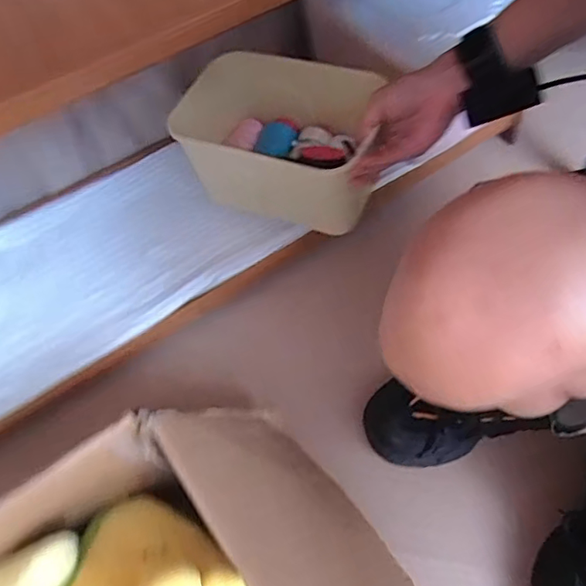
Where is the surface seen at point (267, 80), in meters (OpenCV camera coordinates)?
(-0.032, -0.266, 0.649)

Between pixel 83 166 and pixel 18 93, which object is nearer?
pixel 18 93

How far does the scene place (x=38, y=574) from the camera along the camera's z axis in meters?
0.39

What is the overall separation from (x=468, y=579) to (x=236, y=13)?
2.059 ft

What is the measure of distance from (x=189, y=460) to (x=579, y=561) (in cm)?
39.3

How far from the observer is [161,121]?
813 mm

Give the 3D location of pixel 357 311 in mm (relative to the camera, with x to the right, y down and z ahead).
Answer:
(95, 28, 765)

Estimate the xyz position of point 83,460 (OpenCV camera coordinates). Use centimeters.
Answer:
(-16.3, 13.1, 40.4)

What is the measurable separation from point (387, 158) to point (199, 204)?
0.33 m

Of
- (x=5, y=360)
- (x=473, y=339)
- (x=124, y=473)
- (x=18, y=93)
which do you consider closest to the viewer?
(x=473, y=339)

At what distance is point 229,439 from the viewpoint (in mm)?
466

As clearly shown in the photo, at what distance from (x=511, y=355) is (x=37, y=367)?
0.61 m

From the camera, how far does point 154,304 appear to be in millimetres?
691

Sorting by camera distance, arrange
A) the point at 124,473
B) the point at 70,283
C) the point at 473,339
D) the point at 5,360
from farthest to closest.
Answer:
the point at 70,283 > the point at 5,360 > the point at 124,473 > the point at 473,339

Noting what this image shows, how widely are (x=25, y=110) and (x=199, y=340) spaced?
15.05 inches

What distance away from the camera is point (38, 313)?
704mm

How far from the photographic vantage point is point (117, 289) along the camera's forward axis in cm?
71.4

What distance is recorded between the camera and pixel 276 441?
527mm

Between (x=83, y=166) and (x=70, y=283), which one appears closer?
(x=70, y=283)

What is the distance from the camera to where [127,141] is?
835 millimetres

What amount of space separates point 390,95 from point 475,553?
1.703 ft

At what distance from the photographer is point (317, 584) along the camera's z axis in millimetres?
394

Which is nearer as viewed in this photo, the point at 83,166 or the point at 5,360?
the point at 5,360
